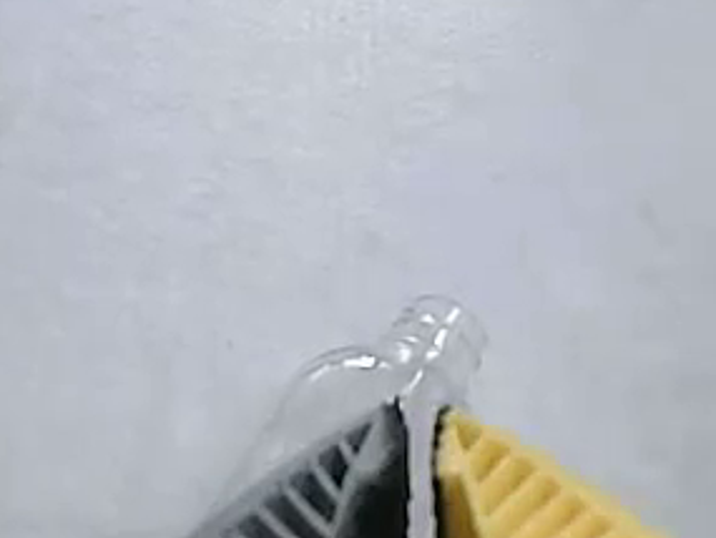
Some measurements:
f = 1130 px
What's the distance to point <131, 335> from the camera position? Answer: 28.9 centimeters.
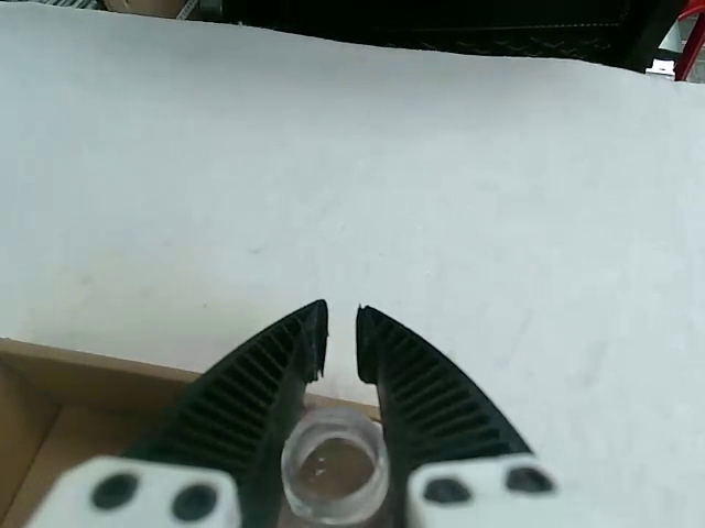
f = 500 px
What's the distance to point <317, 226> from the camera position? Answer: 27.3 centimeters.
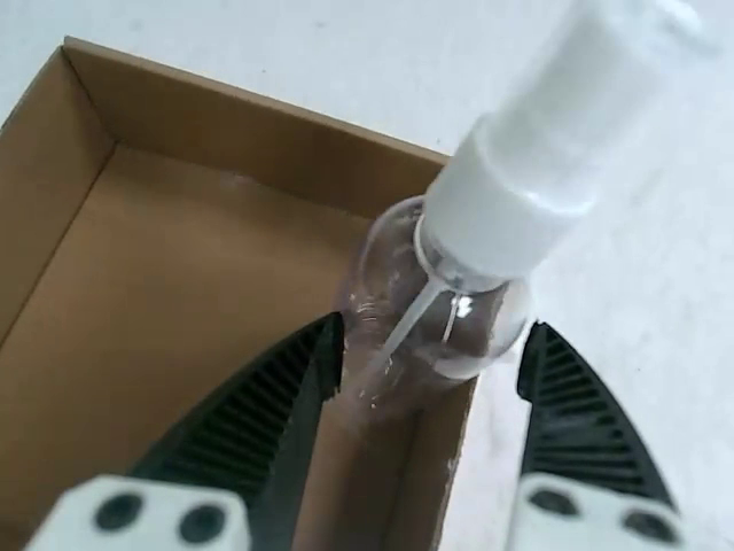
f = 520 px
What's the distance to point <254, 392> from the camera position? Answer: 10.6 centimeters.
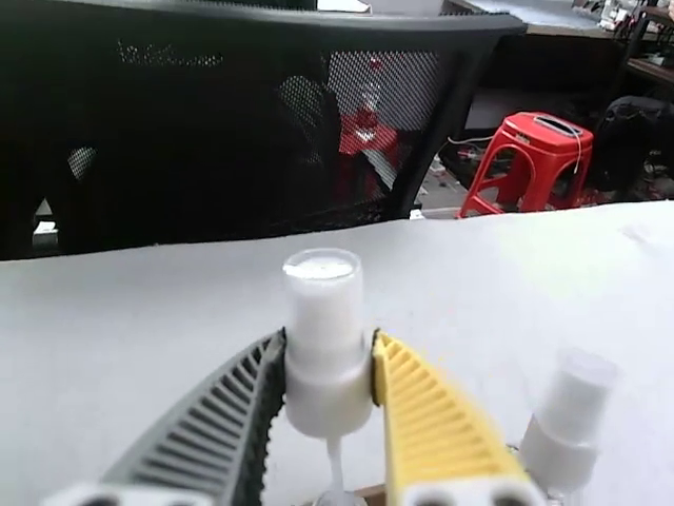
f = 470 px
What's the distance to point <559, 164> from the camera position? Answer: 139.5 centimeters.
